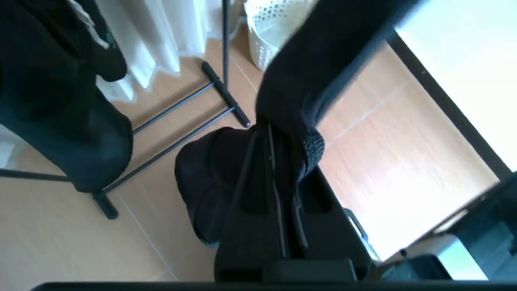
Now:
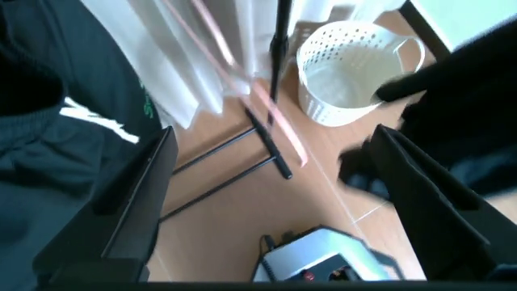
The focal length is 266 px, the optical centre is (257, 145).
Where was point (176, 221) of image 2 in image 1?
[143, 176]
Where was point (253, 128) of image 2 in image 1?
[210, 83]
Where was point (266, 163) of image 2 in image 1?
[226, 114]
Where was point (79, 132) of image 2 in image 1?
[60, 11]
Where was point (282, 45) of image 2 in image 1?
out of view
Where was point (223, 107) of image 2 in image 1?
[180, 66]
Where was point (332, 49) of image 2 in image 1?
[276, 6]
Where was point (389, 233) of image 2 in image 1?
[338, 165]
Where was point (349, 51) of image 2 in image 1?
[291, 7]
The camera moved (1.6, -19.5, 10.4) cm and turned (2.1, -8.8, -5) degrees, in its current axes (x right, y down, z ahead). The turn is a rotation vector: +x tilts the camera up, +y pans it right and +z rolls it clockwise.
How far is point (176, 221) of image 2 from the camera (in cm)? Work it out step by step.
Same point in image 1: (143, 176)
Lens distortion: small
Without the rotation = (143, 176) rotated by (-2.1, 8.8, 5) degrees = (186, 176)
Parallax in y = 176 - 221 = -45 px
Pixels from centre = 176 - 145 = 31 px
Depth = (focal length · move down - pixels from centre · move ahead) / parallax = (266 · (-19.5) - 31 · 10.4) / (-45) = (-5187 - 322.4) / (-45) = -5509.4 / (-45) = 122.4 cm
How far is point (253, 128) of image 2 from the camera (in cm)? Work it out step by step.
Same point in image 1: (210, 83)
Lens distortion: small
Without the rotation = (210, 83) rotated by (-2.1, 8.8, 5) degrees = (257, 92)
Parallax in y = 92 - 128 = -36 px
Pixels from centre = 92 - 145 = -53 px
Depth = (focal length · move down - pixels from centre · move ahead) / parallax = (266 · (-19.5) - (-53) · 10.4) / (-36) = (-5187 - (-551.2)) / (-36) = -4635.8 / (-36) = 128.8 cm
